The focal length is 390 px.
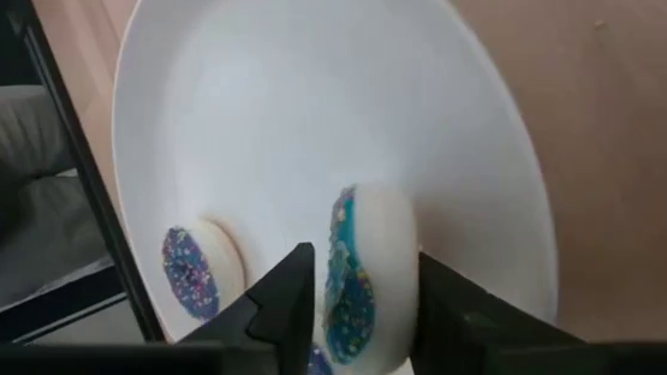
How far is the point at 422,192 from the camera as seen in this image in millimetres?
103

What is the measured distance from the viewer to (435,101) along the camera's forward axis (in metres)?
0.10

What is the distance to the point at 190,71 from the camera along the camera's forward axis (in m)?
0.16

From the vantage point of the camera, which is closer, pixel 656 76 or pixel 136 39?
pixel 656 76

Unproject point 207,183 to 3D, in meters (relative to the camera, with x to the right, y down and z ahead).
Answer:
(-0.055, -0.002, 0.167)

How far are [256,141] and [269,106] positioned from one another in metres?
0.01

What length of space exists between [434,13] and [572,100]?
37mm

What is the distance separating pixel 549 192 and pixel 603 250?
0.69 inches

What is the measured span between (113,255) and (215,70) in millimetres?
194

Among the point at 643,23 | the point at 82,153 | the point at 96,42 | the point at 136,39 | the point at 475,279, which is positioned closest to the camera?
the point at 643,23

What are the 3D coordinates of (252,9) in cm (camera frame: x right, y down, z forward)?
(-2.7, -6.0, 13.0)

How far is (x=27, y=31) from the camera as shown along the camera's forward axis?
27.8 cm

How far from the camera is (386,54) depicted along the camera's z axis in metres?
0.10

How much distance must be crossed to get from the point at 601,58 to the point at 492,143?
0.090 ft

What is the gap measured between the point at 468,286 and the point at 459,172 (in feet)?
0.10

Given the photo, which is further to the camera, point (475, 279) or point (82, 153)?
point (82, 153)

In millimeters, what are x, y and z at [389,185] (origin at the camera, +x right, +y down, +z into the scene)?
(16, 0, 108)

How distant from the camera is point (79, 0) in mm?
227

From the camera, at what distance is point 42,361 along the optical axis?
32 millimetres

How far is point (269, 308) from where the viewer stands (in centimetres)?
6.6

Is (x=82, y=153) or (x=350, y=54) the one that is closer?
(x=350, y=54)

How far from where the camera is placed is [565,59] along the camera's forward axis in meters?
0.09

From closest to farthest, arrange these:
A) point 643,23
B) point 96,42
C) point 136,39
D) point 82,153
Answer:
point 643,23, point 136,39, point 96,42, point 82,153
